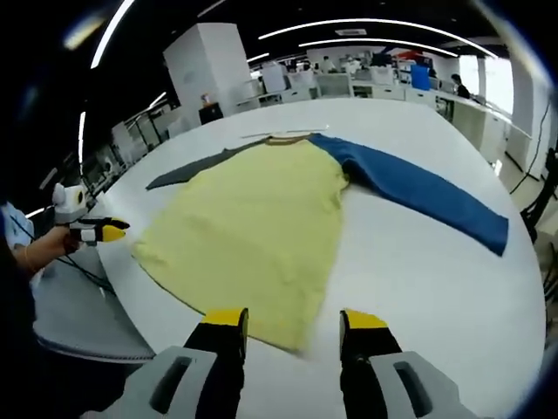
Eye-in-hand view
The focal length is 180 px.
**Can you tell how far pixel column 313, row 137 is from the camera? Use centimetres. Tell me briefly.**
Around 38.4 centimeters.

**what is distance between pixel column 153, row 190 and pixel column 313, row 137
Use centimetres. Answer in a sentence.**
They're about 51.1 centimeters apart.

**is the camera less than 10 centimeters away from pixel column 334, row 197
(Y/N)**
N

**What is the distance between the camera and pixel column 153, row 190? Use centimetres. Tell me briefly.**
Maybe 47.7 centimeters.

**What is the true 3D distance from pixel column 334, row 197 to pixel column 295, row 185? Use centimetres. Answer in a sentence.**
It comes to 6.5 centimeters.

